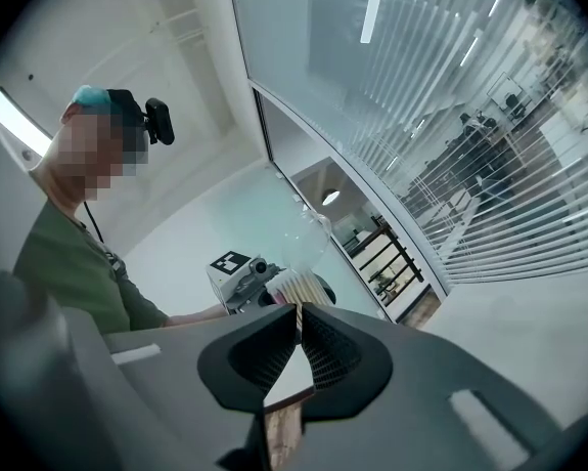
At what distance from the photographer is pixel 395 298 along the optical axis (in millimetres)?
1582

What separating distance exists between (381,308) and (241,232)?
1549mm

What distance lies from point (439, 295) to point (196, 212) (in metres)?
2.04

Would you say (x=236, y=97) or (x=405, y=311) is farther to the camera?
(x=405, y=311)

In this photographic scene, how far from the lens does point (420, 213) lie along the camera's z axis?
0.41m

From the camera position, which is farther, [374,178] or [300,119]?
[300,119]

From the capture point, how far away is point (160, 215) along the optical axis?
1867mm

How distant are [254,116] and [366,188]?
1.20 meters

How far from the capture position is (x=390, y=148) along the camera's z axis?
14.85 inches

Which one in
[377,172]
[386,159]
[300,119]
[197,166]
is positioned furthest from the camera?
[197,166]

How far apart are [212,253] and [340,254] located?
1.25 meters

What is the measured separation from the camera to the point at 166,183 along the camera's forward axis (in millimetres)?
1904

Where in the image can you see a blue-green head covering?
(92, 98)

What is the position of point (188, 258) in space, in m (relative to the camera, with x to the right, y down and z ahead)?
(-1.088, 0.245, 1.431)

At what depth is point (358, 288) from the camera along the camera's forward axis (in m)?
1.34

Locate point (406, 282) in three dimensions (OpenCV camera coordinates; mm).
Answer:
(1425, 612, 1658)

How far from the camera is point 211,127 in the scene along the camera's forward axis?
5.866 feet

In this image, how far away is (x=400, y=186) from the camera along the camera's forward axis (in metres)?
0.43
